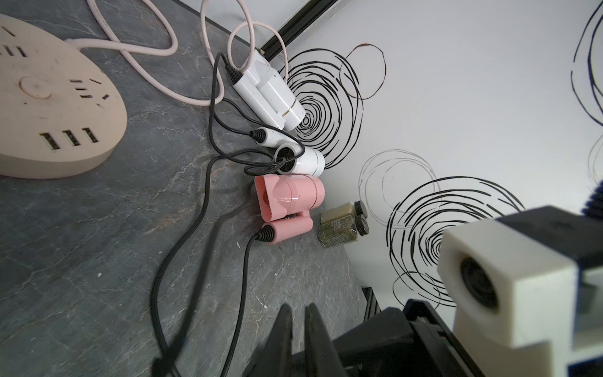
If a depth cutoff kept only the closer of the pink blow dryer at (287, 194) and the round beige socket hub at (63, 118), would the pink blow dryer at (287, 194) be cut out?
Options: yes | no
Answer:
yes
Is the round beige socket hub at (63, 118)'s pixel column index in the image higher than the pink blow dryer at (287, 194)'s?
Options: no | yes
Answer:
no
Considering only the round beige socket hub at (63, 118) and the pink blow dryer at (287, 194), is the pink blow dryer at (287, 194) in the foreground or the background?
Options: the foreground | the background
Answer:
the background
